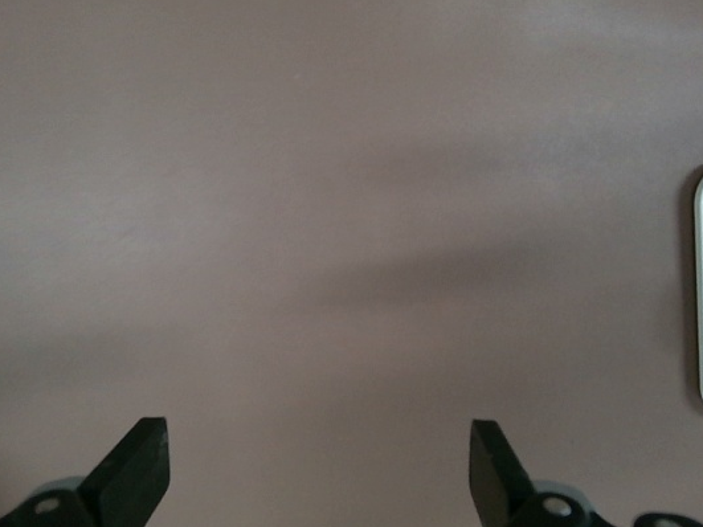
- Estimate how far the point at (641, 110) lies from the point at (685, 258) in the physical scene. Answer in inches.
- ~5.1 inches
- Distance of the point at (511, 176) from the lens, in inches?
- ~15.9 inches
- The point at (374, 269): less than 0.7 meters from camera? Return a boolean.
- true
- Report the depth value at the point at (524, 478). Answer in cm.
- ~11.9 centimeters
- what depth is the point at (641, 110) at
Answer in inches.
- ~15.9 inches
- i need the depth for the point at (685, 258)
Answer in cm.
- ~42.4 centimeters
